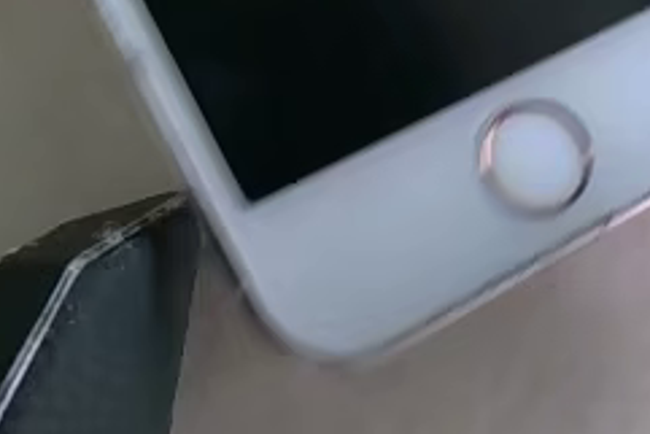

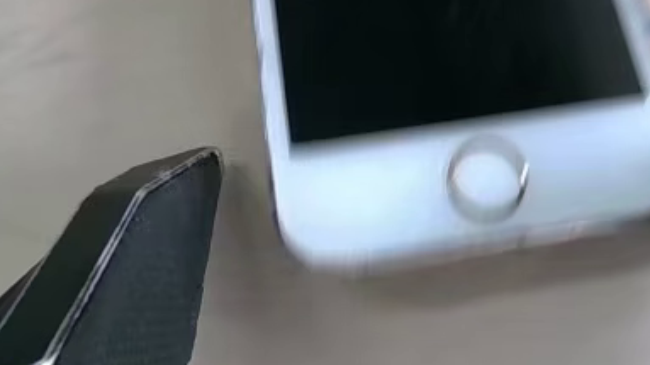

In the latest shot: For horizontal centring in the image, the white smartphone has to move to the left.
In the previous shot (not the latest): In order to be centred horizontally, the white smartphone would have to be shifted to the left.
